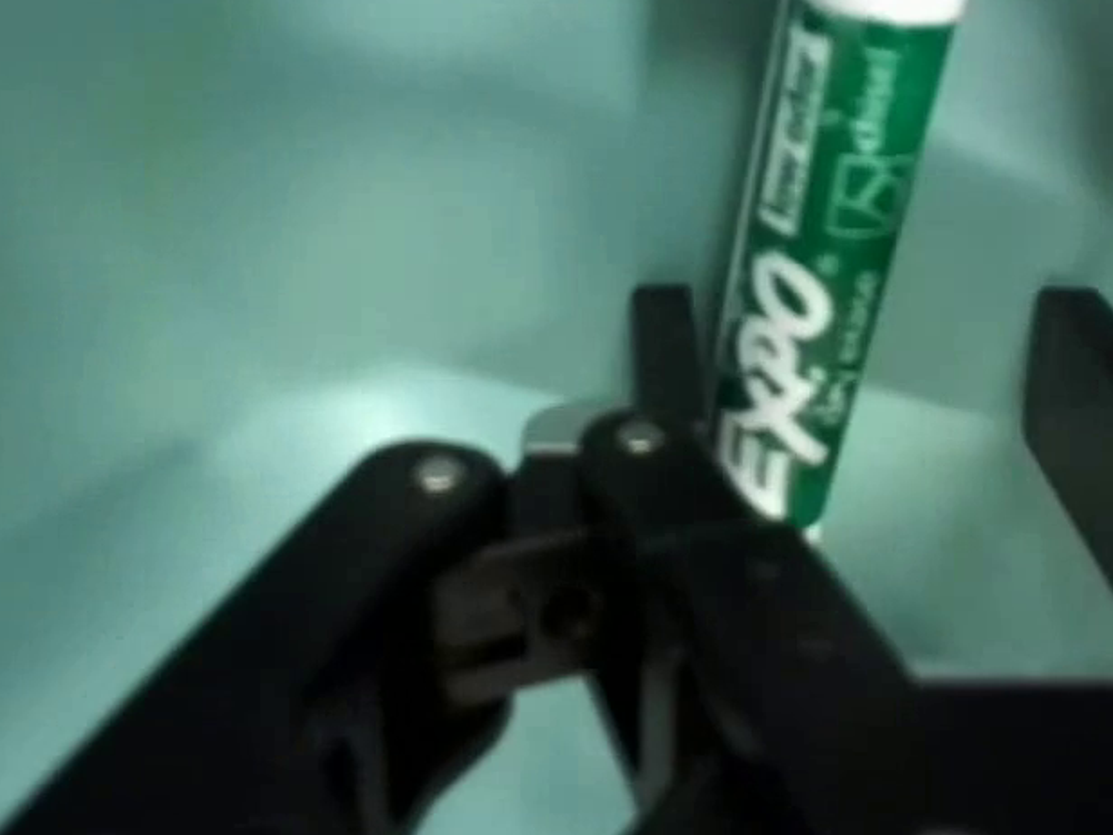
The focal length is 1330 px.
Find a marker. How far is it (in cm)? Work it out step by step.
Position in the image: (851, 131)
Edge pixels: (751, 143), (913, 183)
Size in pixels = √((913 − 751)² + (183 − 143)²) = 167 px
Real size ≈ 1.8 cm
Distance from the camera = focal length × real size ÷ size in pixels = 1330 × 1.8 ÷ 167 = 14.3 cm
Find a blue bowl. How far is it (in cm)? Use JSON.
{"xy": [47, 167], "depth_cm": 10.9}
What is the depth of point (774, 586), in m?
0.096
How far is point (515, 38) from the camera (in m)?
0.153
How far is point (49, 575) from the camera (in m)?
0.130
